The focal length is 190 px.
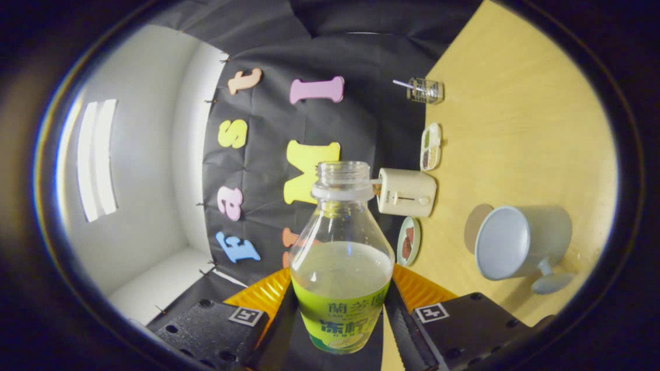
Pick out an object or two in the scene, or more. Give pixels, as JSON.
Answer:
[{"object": "cup", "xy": [519, 242]}, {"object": "bright window panel", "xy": [97, 159]}, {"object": "table", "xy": [517, 119]}]

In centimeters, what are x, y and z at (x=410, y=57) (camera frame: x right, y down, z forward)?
(36.4, -69.6, 61.4)

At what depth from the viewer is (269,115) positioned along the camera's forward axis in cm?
85.9

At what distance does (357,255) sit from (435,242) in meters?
0.405

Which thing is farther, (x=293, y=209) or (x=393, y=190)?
(x=293, y=209)

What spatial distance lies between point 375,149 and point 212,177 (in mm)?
958

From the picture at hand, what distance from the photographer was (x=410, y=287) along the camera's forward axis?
3.44 inches

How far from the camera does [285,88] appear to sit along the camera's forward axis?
81.7 cm

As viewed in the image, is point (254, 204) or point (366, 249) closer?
point (366, 249)

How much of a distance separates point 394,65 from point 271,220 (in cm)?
106.7

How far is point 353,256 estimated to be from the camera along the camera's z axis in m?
0.086

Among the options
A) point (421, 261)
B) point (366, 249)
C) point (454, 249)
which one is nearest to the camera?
point (366, 249)

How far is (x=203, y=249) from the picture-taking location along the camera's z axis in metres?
1.197

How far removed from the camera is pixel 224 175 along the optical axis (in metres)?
0.969

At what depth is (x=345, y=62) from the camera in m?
0.717

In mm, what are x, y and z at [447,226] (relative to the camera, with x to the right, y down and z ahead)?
(265, 106, 357)

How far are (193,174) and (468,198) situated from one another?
4.851 ft

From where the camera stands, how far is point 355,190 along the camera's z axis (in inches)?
3.44
